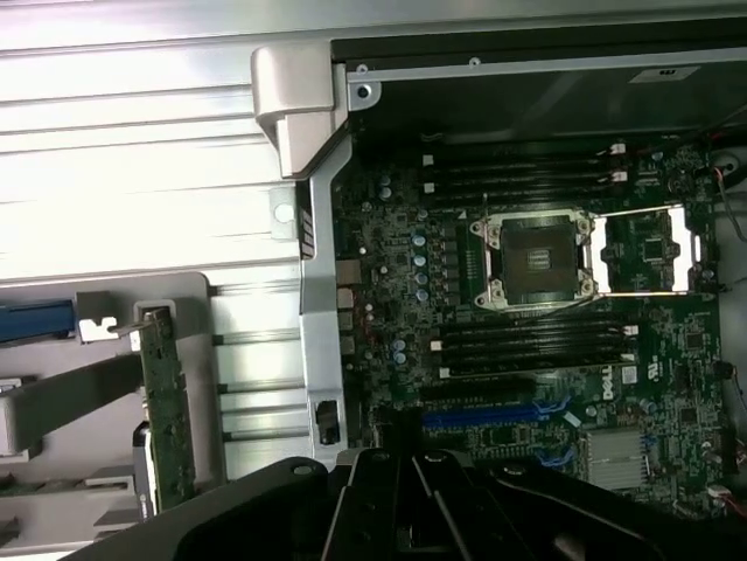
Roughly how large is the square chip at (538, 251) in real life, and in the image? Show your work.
True size ~ 6.1 cm
Edge pixels: (537, 221), (541, 301)
Apparent size = sqrt((541 - 537)**2 + (301 - 221)**2) = 80 px
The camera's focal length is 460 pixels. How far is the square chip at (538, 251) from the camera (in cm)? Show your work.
Distance = focal length * true size / apparent size = 460 * 6.1 / 80 = 35.1 cm
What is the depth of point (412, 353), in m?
0.355
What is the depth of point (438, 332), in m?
0.339
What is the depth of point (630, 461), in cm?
35.5
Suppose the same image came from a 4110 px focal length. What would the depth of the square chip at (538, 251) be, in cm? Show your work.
Distance = focal length * true size / apparent size = 4110 * 6.1 / 80 = 313.4 cm
